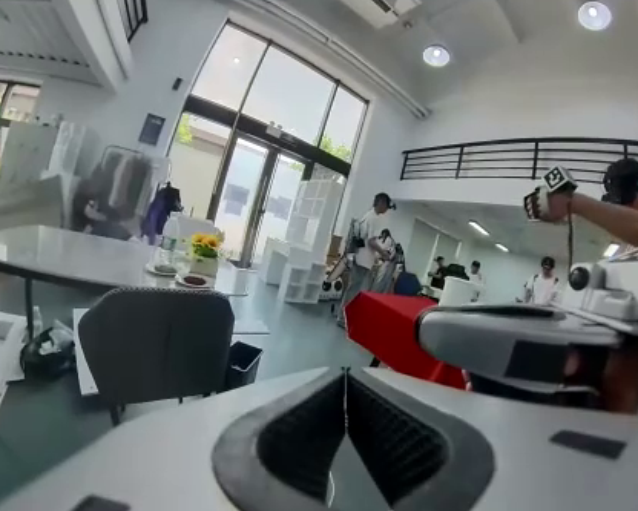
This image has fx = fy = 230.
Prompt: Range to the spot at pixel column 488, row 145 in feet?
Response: About 12 feet.

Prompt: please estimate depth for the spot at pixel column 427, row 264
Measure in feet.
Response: About 21 feet.

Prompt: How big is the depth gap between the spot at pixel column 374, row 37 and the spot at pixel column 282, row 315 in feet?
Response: About 4 feet.

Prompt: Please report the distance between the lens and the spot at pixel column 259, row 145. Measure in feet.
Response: About 14 feet.

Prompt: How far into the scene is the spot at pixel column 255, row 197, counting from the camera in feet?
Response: About 14 feet.

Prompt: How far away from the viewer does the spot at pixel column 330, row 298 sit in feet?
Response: About 13 feet.

